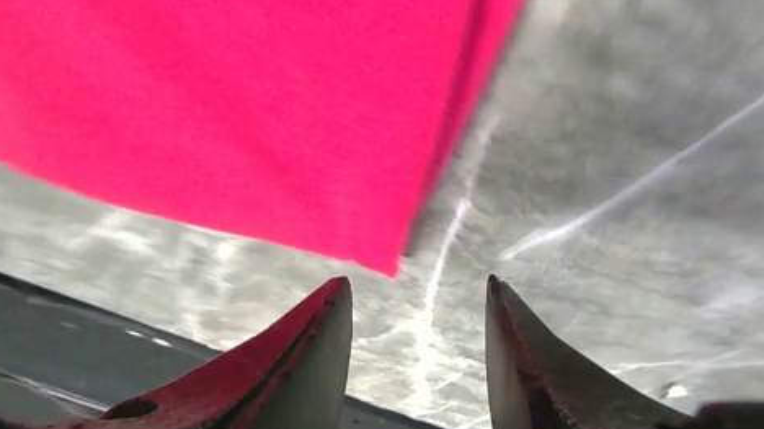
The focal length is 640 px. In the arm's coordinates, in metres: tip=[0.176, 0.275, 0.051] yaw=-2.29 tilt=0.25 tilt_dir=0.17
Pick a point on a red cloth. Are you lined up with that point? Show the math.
Red cloth: at (235, 30)
Where the gripper would land: (448, 192)
Offset right in the picture ≈ -0.049 m
Offset up in the picture ≈ 0.046 m
Picture right, in the arm's axes = (cos(yaw), sin(yaw)) = (cos(-2.29), sin(-2.29)) = (-0.659, -0.752)
Picture up, in the arm's axes = (-sin(yaw), cos(yaw)) = (0.752, -0.659)
Move = offset right × picture right + offset up × picture up = -0.049 × (-0.659, -0.752) + 0.046 × (0.752, -0.659) = (0.067, 0.007) m
Target = tip + move = (0.176, 0.275) + (0.067, 0.007) = (0.243, 0.282) m
Length of the move = √(0.067² + 0.007²) = 0.067 m
Lined up (within 0.02 m)? 0.067 ≥ 0.02, so no
